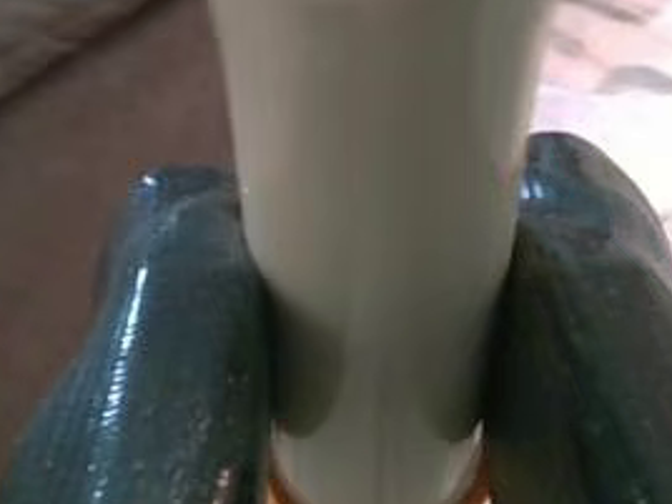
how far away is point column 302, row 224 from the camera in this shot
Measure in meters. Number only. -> 0.07
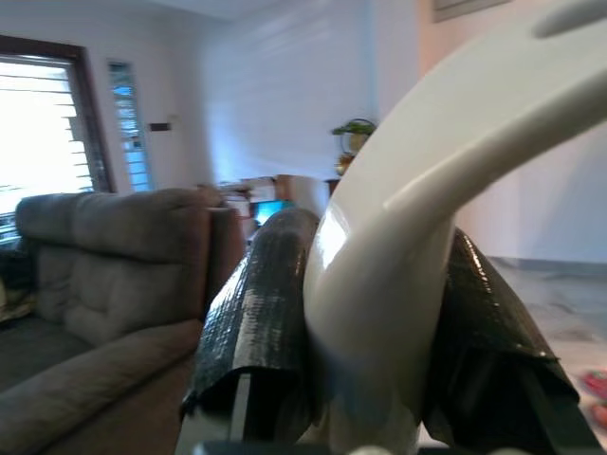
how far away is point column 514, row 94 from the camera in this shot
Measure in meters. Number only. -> 0.06
